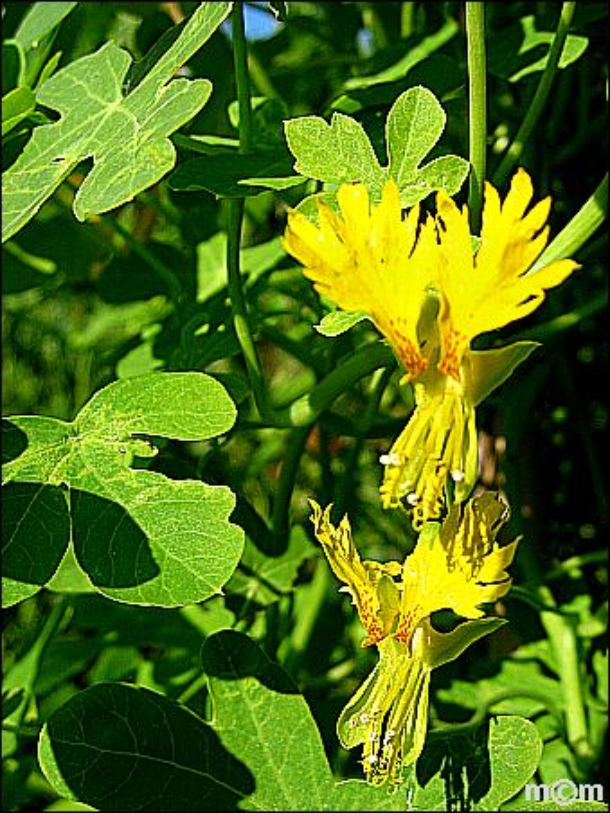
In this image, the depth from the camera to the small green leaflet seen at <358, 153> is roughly 10.8 inches.
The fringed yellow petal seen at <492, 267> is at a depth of 9.5 inches.
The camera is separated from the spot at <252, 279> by 14.2 inches.
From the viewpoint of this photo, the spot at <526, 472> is 15.5 inches away.
